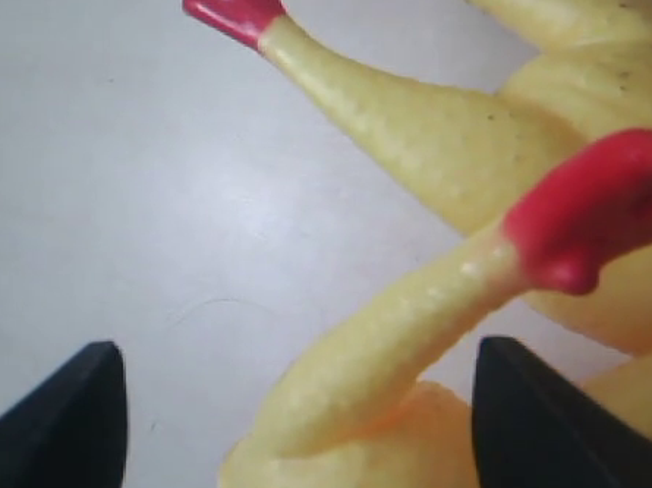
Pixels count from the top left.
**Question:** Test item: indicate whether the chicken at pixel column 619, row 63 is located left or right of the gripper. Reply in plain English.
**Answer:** Confirmed: right.

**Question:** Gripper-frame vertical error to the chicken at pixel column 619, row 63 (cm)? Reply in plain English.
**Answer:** 4.2 centimetres up in the wrist view.

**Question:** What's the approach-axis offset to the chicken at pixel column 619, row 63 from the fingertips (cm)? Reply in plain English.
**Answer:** 6.9 centimetres along the approach axis.

